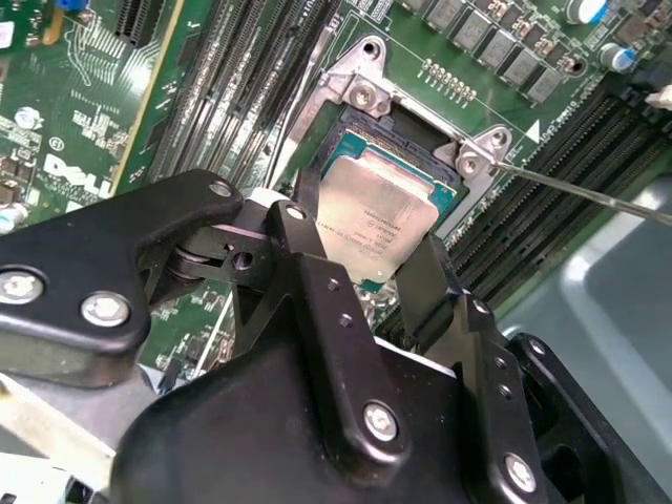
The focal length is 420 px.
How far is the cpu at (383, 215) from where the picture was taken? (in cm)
14.6
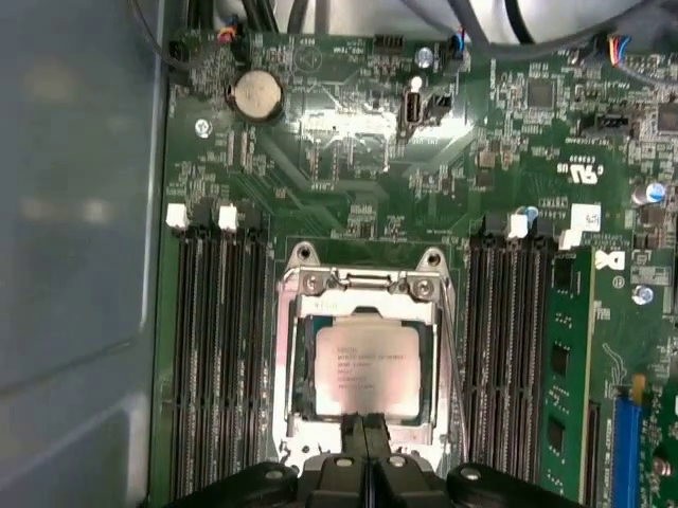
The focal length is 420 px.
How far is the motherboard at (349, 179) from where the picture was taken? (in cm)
18.2
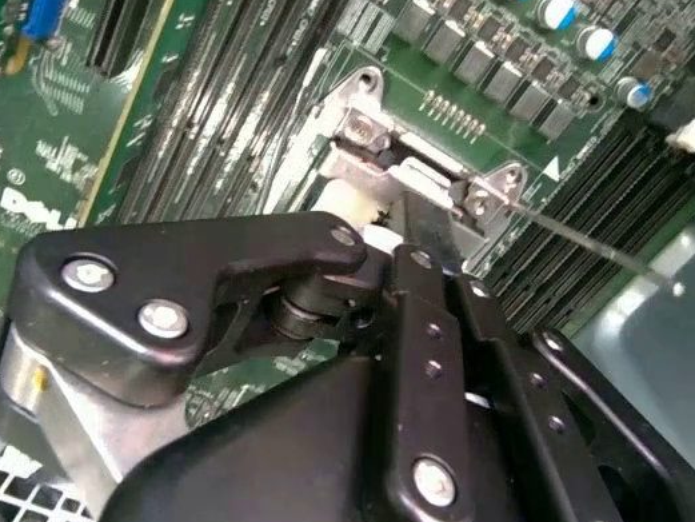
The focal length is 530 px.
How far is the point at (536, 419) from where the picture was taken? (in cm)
8.0
